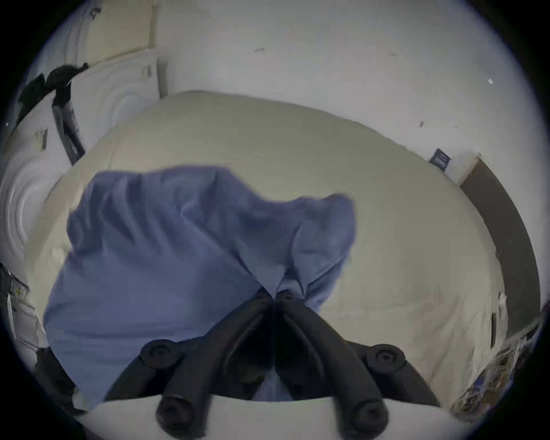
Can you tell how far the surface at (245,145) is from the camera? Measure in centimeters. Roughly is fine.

about 34 centimeters

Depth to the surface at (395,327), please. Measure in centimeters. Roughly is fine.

about 16 centimeters

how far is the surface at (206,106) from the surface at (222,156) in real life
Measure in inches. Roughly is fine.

about 16 inches

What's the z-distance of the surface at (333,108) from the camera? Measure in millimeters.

about 692 millimeters

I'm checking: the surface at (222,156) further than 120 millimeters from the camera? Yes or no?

yes

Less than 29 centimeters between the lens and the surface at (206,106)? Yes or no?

no

